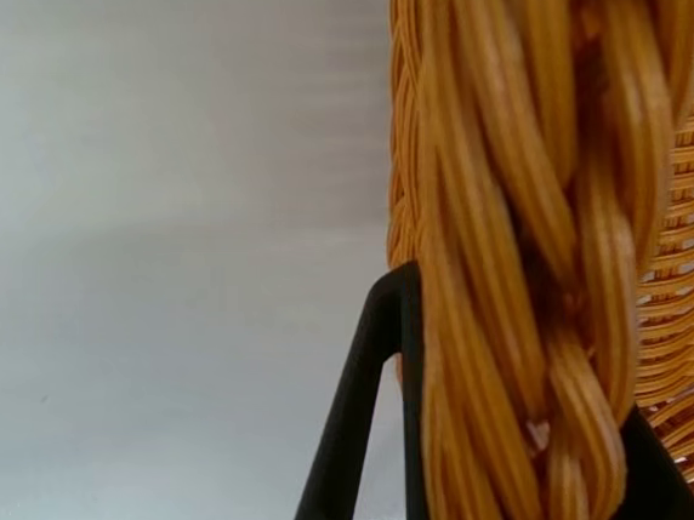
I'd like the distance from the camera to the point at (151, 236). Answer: 6.7 inches.
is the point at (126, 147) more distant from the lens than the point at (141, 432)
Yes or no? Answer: No.
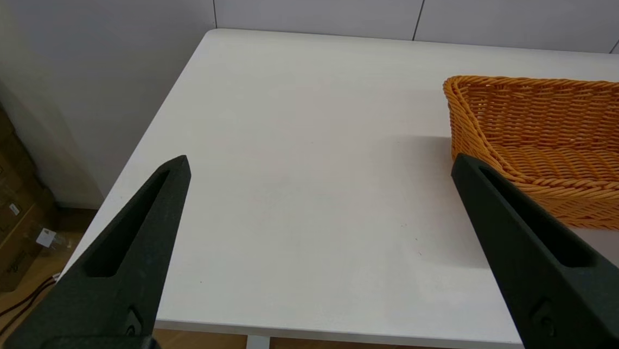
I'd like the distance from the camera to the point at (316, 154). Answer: 17.4 inches.
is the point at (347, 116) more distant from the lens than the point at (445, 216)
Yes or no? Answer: Yes.
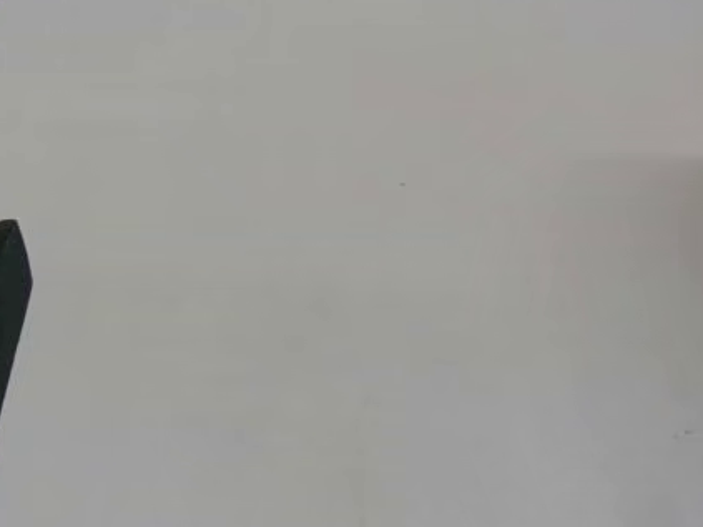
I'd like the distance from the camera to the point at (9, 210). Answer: 17.0 inches.
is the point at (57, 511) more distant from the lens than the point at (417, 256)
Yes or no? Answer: No.
